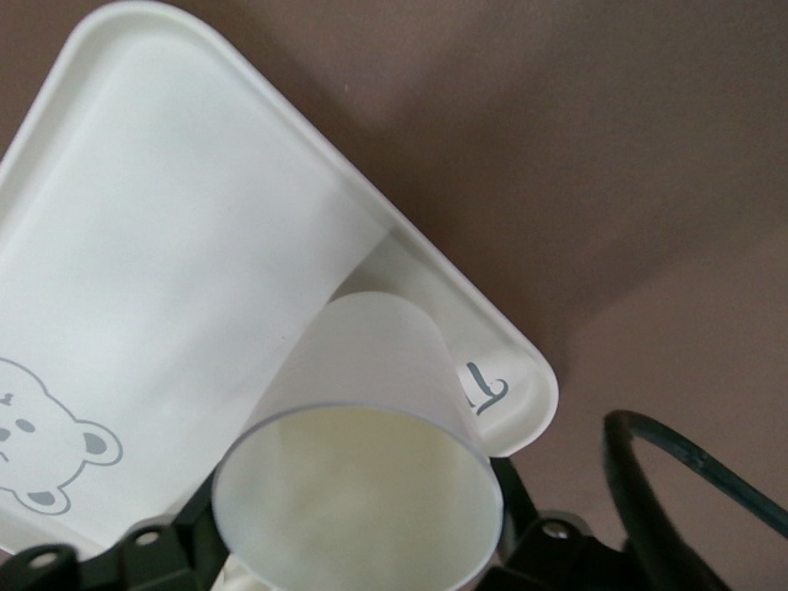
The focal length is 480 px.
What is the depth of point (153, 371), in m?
0.216
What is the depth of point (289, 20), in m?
0.148
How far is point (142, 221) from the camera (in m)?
0.179
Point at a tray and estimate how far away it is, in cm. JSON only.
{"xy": [185, 222], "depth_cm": 17.8}
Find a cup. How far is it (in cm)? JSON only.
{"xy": [357, 485], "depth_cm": 15.1}
